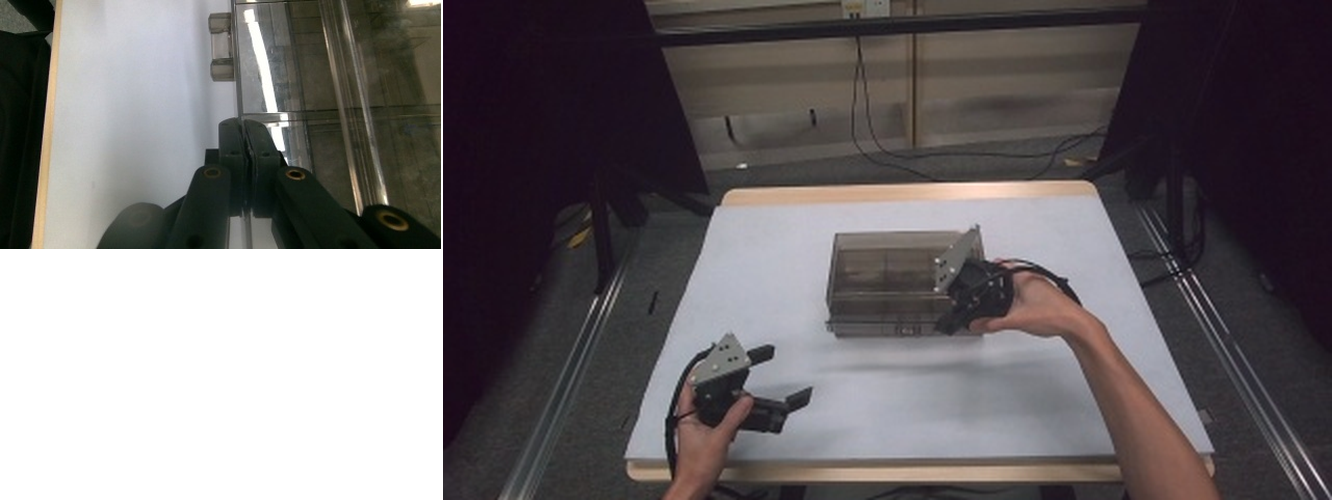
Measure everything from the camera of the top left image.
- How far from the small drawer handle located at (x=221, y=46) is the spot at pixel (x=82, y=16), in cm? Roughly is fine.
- 15 centimeters
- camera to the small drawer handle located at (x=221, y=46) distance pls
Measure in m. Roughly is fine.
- About 0.16 meters from the camera.
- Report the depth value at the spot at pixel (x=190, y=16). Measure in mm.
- 213 millimeters.
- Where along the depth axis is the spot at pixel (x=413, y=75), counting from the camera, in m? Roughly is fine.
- That's 0.19 meters.
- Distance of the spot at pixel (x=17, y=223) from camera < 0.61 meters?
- yes
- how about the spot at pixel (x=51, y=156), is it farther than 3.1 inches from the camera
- yes
